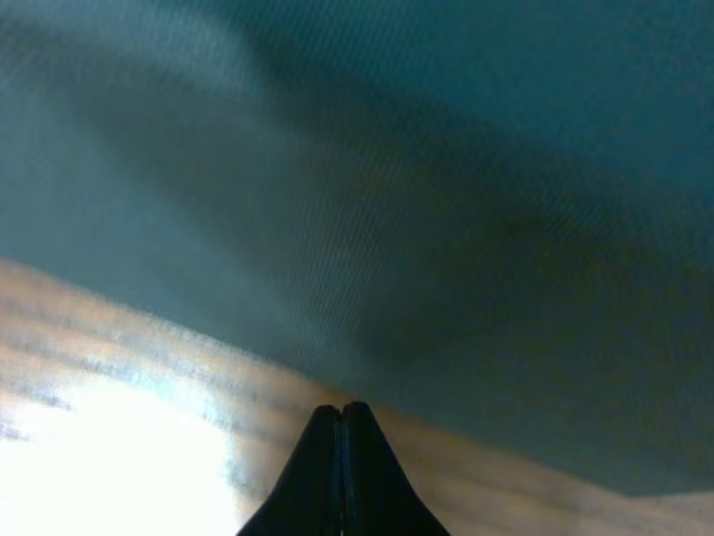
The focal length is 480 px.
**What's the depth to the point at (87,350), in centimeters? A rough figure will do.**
12 cm

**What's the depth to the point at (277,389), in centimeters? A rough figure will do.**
12 cm

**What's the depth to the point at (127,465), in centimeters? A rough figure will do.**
12 cm

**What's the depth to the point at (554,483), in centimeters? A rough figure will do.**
13 cm

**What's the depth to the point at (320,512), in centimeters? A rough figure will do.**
6 cm

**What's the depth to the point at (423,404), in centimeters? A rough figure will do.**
12 cm

